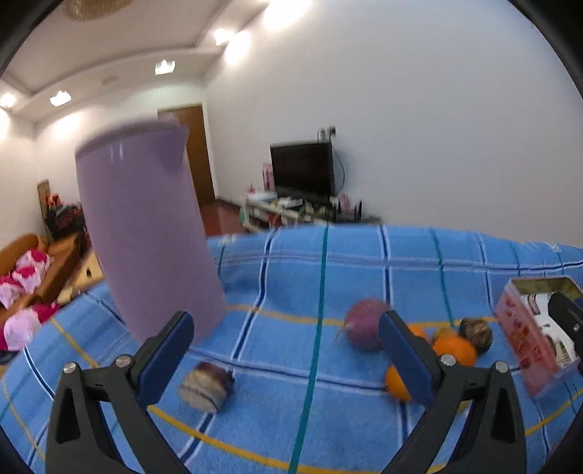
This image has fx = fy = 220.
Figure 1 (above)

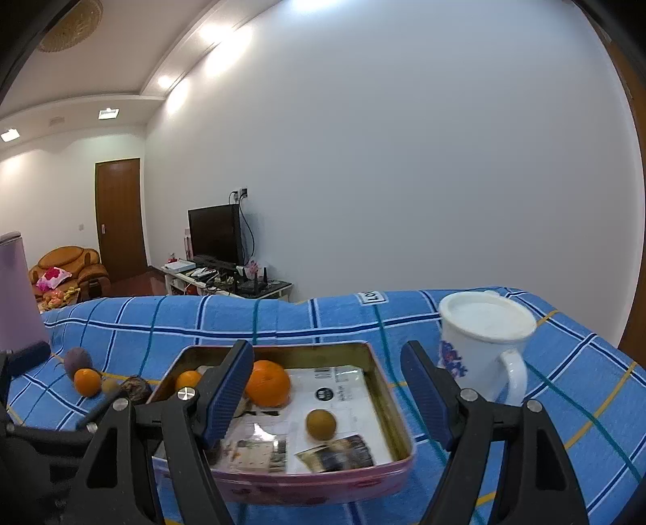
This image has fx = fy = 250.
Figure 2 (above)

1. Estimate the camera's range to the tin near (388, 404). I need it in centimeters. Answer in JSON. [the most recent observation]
{"result_cm": 18.0}
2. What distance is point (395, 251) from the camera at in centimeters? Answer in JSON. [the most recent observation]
{"result_cm": 120.6}
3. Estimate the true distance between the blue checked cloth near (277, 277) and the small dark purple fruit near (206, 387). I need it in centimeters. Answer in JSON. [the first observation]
{"result_cm": 15.3}
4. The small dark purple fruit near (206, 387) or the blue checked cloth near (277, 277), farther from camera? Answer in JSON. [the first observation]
{"result": "blue checked cloth"}
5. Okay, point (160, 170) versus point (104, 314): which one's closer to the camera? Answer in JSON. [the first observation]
{"result": "point (160, 170)"}
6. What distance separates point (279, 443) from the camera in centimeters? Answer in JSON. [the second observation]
{"result_cm": 17.5}
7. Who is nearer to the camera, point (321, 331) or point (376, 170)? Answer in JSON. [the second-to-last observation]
{"result": "point (321, 331)"}
